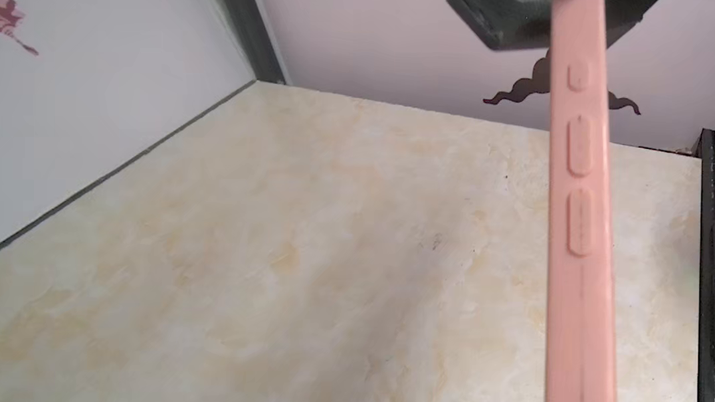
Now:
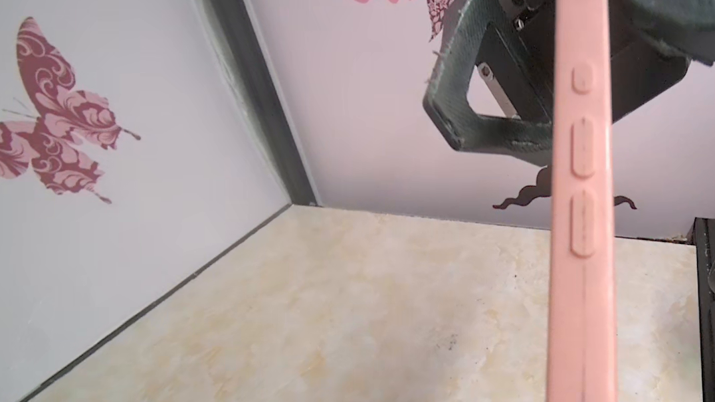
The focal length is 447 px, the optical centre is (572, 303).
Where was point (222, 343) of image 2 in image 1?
[181, 226]
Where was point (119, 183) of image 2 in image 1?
[44, 30]
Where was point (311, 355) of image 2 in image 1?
[282, 246]
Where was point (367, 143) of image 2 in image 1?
[341, 14]
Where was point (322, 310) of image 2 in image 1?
[293, 199]
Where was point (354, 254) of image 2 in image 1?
[328, 141]
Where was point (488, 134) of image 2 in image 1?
moved
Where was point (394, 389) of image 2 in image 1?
[372, 287]
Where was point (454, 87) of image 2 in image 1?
moved
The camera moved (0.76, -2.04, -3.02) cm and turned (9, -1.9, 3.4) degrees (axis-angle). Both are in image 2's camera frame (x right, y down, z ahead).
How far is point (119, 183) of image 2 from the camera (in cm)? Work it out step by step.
In image 1: (44, 30)
Lens distortion: small, but non-square pixels can throw off triangulation
Depth ≈ 58.3 cm
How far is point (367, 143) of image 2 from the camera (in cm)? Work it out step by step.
In image 1: (341, 14)
Lens distortion: small, but non-square pixels can throw off triangulation
Depth ≈ 77.8 cm
